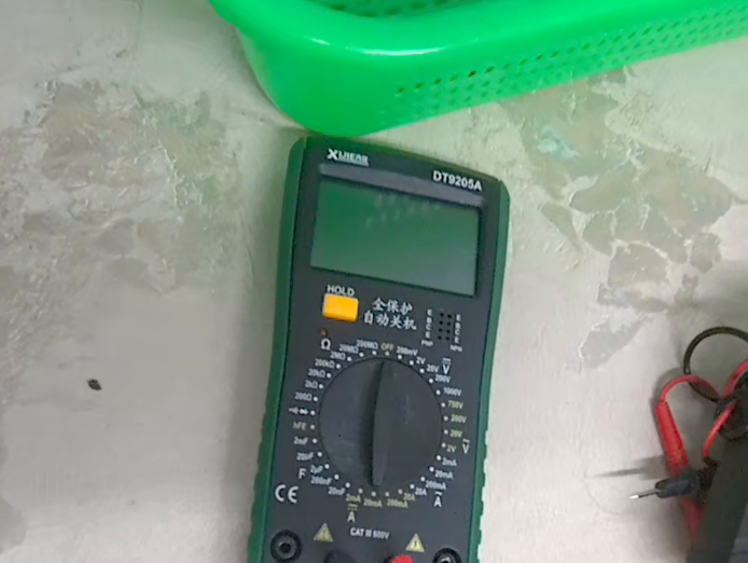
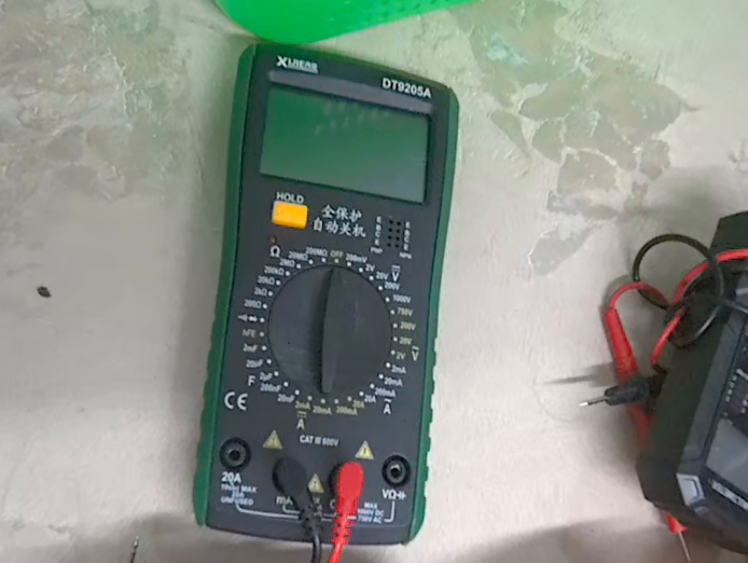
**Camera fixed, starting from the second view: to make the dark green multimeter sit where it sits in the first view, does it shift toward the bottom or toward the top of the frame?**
toward the bottom

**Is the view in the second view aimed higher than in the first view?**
no

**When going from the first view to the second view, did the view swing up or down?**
down

